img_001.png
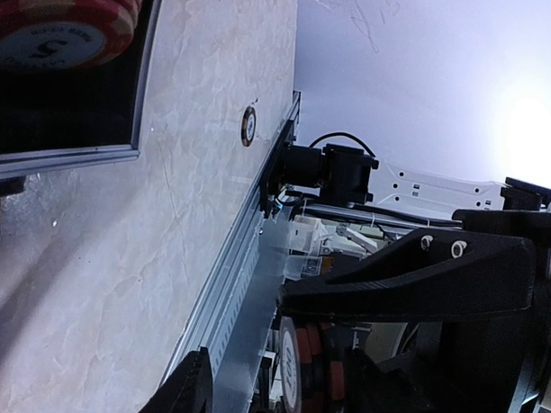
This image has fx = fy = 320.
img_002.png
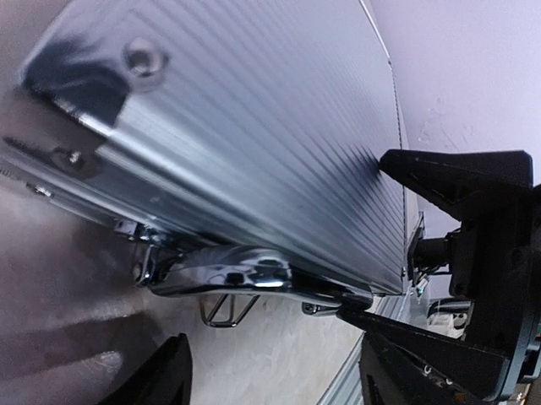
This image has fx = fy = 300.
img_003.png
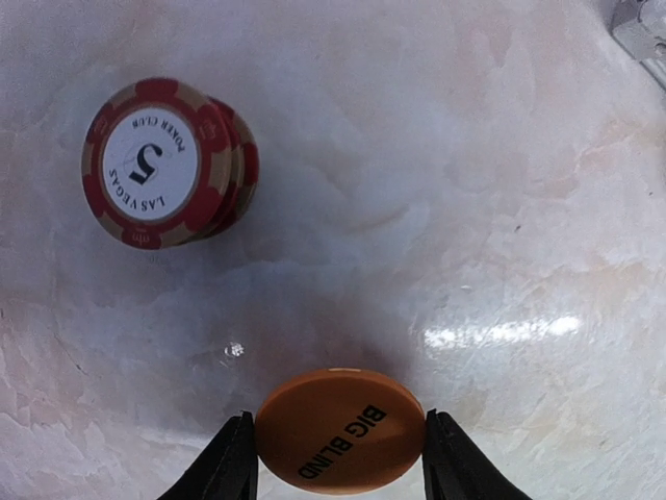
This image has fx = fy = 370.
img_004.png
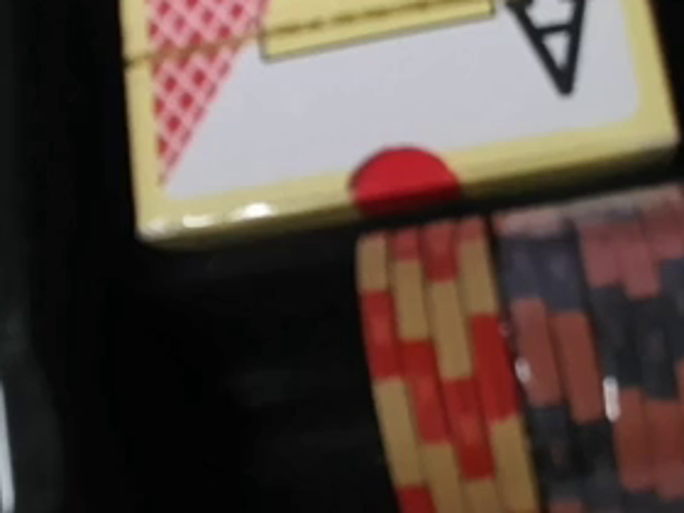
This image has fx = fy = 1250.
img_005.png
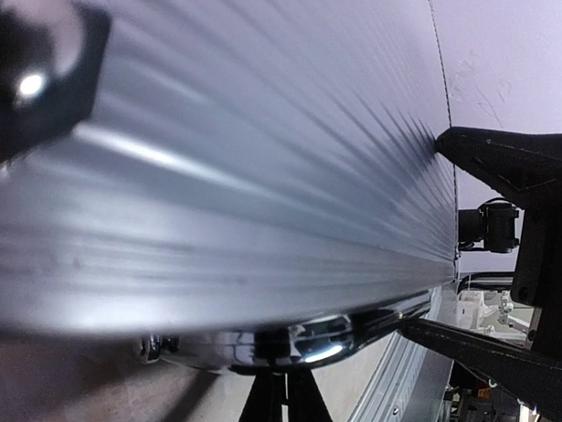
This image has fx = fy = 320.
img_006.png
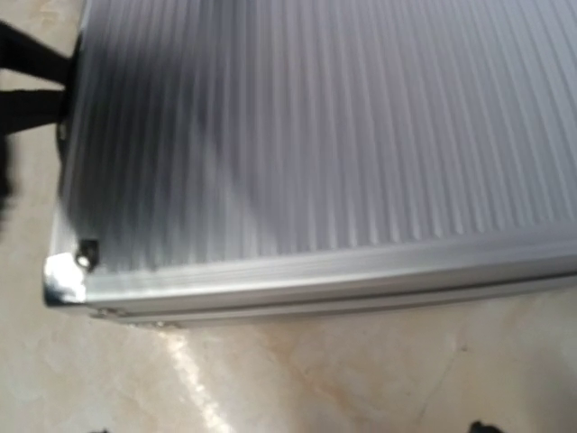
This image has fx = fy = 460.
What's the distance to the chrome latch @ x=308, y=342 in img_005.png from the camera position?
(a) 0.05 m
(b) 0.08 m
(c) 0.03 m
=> (b) 0.08 m
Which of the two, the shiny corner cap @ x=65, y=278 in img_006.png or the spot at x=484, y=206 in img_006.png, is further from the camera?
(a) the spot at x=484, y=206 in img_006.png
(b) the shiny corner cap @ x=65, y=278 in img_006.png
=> (b) the shiny corner cap @ x=65, y=278 in img_006.png
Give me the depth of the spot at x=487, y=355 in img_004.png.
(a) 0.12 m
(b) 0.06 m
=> (a) 0.12 m
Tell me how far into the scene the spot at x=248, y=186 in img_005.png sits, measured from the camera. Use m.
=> 0.06 m
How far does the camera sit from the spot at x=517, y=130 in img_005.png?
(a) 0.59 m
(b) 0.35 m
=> (a) 0.59 m
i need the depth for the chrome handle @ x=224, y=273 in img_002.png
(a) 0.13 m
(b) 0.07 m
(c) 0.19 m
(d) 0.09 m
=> (b) 0.07 m
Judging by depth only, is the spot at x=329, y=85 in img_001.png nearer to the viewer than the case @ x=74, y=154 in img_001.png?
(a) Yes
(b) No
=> (b) No
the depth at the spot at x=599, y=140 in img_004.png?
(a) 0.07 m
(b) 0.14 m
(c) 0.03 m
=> (b) 0.14 m
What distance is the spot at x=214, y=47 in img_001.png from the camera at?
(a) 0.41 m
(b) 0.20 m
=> (b) 0.20 m
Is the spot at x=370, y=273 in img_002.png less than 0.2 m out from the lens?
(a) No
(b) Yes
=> (b) Yes
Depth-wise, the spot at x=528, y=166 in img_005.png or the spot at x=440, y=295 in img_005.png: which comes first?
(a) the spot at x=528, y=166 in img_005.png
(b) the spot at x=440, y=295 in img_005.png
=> (a) the spot at x=528, y=166 in img_005.png
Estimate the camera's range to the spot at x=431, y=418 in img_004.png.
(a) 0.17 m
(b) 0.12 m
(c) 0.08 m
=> (b) 0.12 m
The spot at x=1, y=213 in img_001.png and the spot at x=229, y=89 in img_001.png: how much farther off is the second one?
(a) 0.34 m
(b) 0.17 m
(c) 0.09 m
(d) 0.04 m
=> (b) 0.17 m
